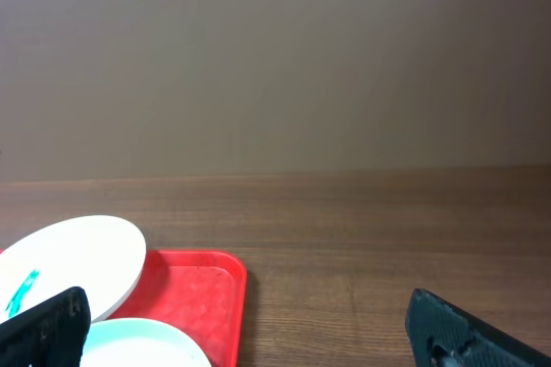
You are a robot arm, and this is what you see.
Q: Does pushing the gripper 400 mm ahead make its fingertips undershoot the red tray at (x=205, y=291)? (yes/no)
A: No.
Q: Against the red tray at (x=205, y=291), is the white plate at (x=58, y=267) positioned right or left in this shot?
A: left
